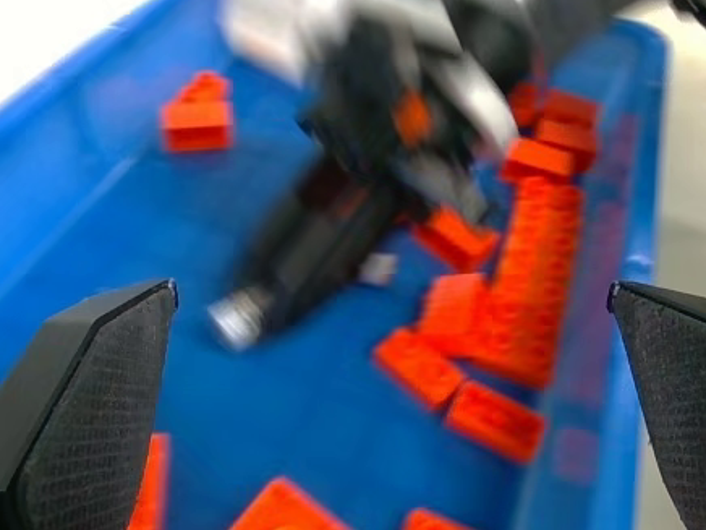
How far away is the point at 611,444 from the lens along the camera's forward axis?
0.519 feet

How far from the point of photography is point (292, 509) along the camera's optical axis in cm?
19.2

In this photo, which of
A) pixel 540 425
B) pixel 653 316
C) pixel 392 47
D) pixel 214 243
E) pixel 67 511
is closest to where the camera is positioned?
pixel 67 511

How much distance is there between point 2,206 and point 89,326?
184 mm

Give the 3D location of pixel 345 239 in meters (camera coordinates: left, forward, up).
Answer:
(0.003, 0.246, 0.010)

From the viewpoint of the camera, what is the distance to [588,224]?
0.28 meters

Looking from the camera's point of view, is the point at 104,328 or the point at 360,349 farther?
the point at 360,349

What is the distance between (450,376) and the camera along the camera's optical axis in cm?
23.1

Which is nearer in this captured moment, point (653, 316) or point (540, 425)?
point (653, 316)

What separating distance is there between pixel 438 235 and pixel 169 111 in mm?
144

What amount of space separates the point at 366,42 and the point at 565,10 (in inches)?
3.11

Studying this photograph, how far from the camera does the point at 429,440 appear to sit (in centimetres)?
22.4

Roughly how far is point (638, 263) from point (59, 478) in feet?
0.59

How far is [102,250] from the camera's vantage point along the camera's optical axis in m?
0.26

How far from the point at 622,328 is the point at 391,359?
0.14m

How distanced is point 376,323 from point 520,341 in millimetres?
56

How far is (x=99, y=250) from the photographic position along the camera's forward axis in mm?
262

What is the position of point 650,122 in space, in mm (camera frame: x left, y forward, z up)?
(-116, 250, 56)

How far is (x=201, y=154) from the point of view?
0.31 m

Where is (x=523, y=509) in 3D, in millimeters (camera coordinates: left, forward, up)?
(-54, 205, -78)

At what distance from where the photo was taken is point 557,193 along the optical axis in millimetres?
297

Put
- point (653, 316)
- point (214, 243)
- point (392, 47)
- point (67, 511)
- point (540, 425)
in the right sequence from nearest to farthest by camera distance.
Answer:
point (67, 511) → point (653, 316) → point (392, 47) → point (540, 425) → point (214, 243)
